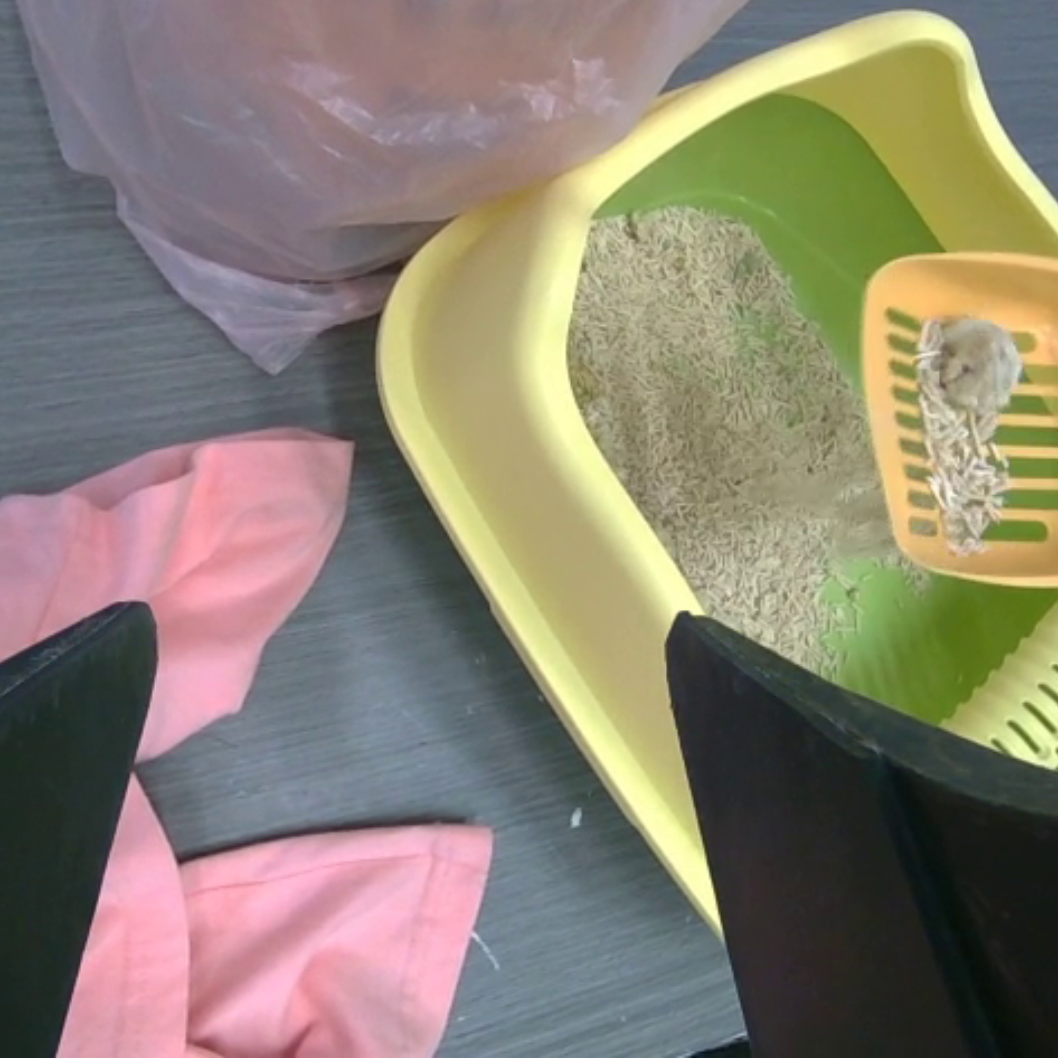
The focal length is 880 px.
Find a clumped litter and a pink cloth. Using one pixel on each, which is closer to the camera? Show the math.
Clumped litter: at (969, 363), depth ≈ 28.4 cm
Pink cloth: at (298, 947), depth ≈ 34.8 cm
Depths: 28.4 < 34.8
Closer: clumped litter
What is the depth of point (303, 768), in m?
0.37
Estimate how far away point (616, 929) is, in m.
0.40
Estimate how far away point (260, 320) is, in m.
0.38
